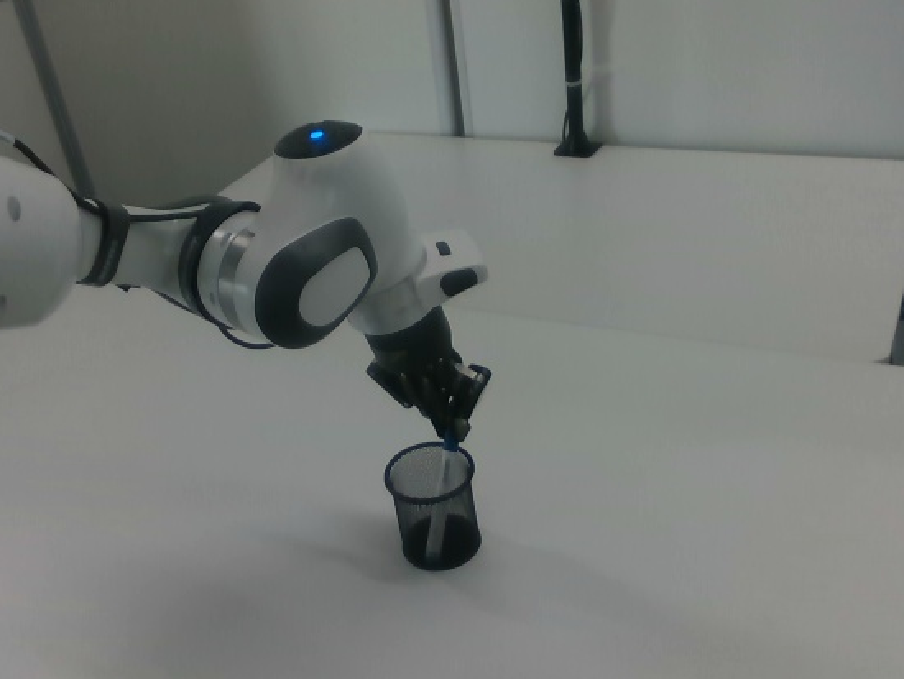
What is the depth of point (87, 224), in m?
0.72
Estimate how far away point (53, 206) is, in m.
0.59
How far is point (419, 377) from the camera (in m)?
0.94
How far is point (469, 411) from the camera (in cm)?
93.6
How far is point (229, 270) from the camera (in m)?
0.75
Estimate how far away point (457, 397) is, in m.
0.96
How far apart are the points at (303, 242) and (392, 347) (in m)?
0.17
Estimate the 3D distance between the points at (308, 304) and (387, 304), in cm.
10.4
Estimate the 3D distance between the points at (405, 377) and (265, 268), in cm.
24.0
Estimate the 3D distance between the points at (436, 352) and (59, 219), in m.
0.38
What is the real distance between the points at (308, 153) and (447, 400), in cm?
29.7
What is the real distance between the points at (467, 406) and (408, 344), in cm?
9.9
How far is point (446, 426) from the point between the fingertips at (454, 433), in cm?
1.1
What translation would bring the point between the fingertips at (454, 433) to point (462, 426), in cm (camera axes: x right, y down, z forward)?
0.7, -0.9, -3.0
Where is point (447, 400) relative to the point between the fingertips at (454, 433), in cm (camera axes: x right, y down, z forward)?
-0.7, -3.6, -5.9
